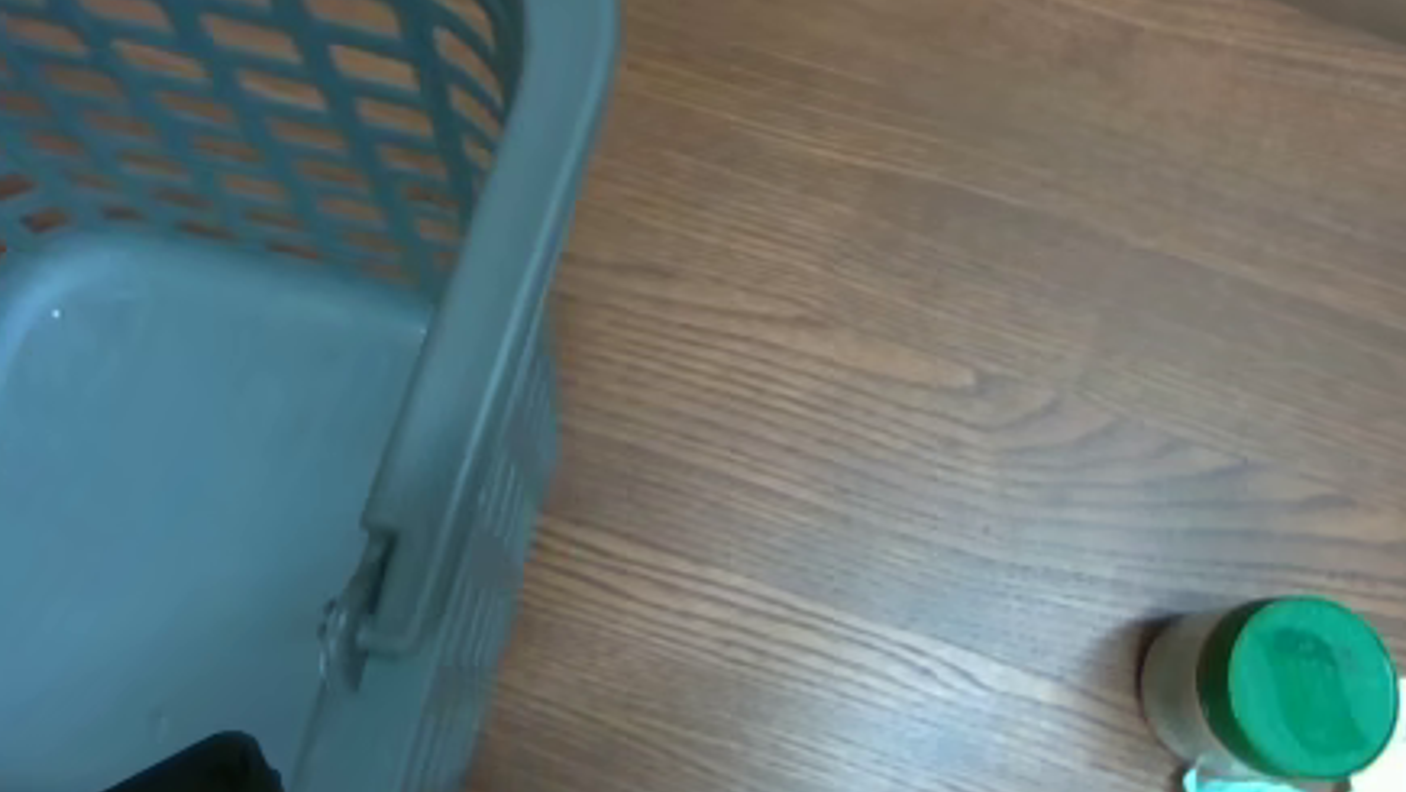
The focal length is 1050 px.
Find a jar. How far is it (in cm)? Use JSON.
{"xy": [1268, 674], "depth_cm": 37.6}
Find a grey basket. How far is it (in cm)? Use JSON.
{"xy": [205, 66], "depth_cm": 29.6}
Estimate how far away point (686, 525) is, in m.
0.452
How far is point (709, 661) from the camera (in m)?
0.439
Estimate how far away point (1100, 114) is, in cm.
52.6
